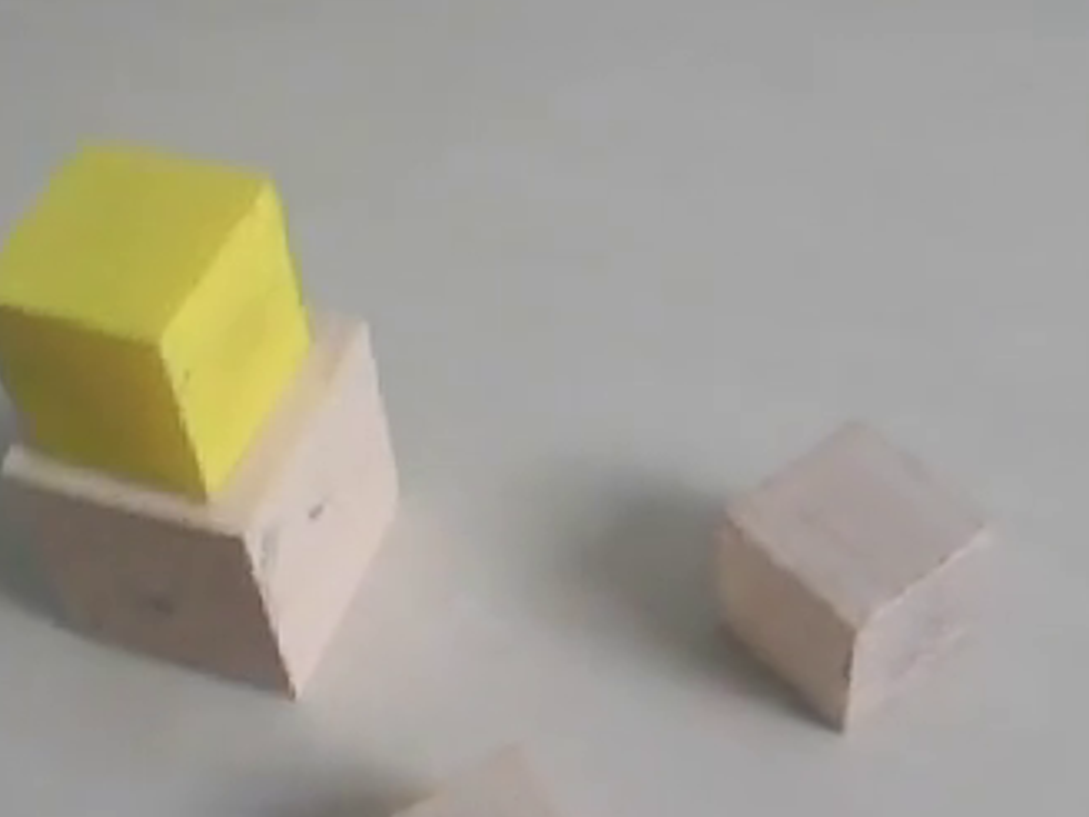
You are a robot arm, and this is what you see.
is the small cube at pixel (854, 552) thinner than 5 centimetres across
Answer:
no
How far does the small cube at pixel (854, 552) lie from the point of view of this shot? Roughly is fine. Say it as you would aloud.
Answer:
forty-three centimetres
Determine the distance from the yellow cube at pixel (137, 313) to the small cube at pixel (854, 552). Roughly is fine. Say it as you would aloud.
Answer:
nineteen centimetres
